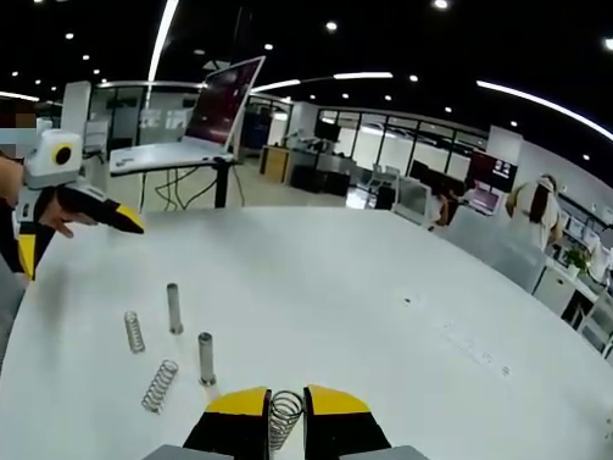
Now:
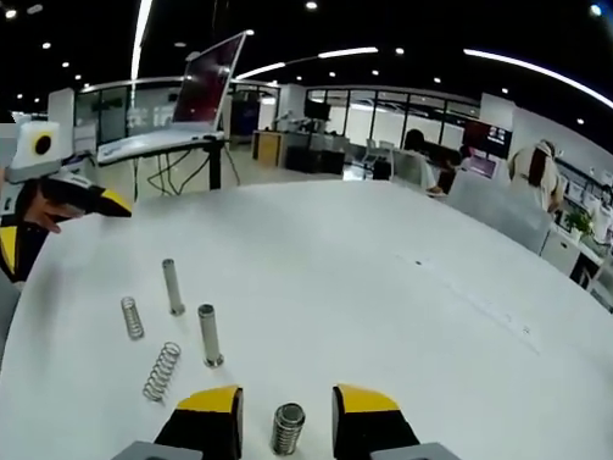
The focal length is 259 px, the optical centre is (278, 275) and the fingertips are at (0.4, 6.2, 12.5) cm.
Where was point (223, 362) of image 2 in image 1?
[216, 383]
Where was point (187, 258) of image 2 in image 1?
[189, 277]
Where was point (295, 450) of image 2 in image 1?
out of view
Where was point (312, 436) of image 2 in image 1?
[287, 457]
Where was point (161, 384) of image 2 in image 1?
[158, 396]
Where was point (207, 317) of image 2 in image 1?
[206, 344]
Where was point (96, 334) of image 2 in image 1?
[99, 344]
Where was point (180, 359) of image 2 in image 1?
[177, 375]
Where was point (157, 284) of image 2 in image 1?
[160, 302]
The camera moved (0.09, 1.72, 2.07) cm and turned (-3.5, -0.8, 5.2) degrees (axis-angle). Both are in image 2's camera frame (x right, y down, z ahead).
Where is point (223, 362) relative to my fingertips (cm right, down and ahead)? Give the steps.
Match in image 1: (216, 383)
Lens distortion: small
With the camera's turn undone = (216, 383) rotated by (3.5, 0.8, -5.2) degrees = (230, 369)
Parallax in x = 230 - 223 = 7 px, too small to triangulate
Depth ≈ 20.3 cm
Right of the camera ≈ -4.6 cm
Down from the camera ≈ 7.3 cm
From the fingertips = (right, down, depth) - fingertips = (-4.6, 7.3, 20.3) - (0.4, 6.2, 12.5) = (-5.0, 1.1, 7.8) cm
Would closing now pinch that exact spot? no
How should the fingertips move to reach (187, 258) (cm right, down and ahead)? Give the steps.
Match in image 1: (189, 277)
Lens distortion: too large to triangulate
Depth ≈ 34.1 cm
Right of the camera ≈ -12.6 cm
Down from the camera ≈ -2.4 cm
From the fingertips = (right, down, depth) - fingertips = (-12.6, -2.4, 34.1) - (0.4, 6.2, 12.5) = (-13.0, -8.6, 21.6) cm
Would closing now pinch that exact spot? no
